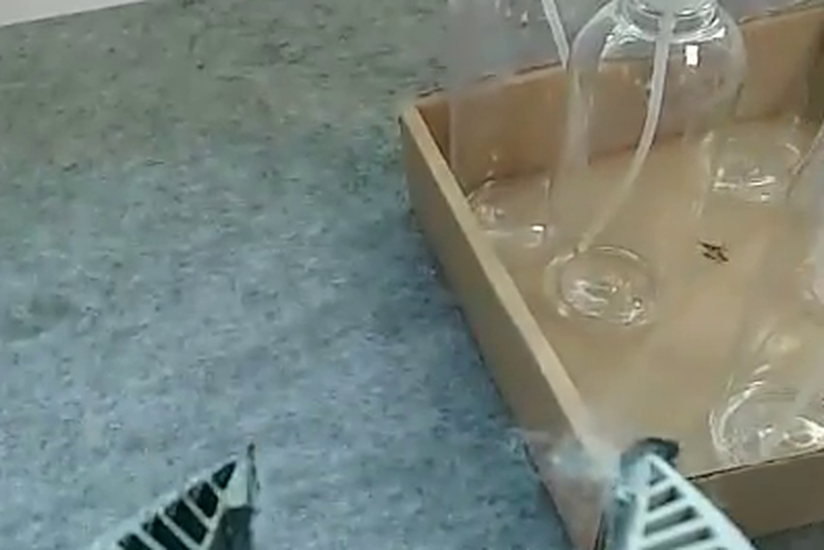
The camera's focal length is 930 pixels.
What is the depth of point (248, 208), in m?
0.34
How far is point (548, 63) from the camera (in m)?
0.26
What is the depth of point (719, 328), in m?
0.27
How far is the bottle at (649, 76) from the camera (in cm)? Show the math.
Physical span ≈ 4.2 cm
Edges: (571, 51), (733, 104)
Span in pixels = √((733 − 571)² + (104 − 51)²) = 170 px
Depth = focal length × physical span ÷ span in pixels = 930 × 4.2 ÷ 170 = 23.0 cm
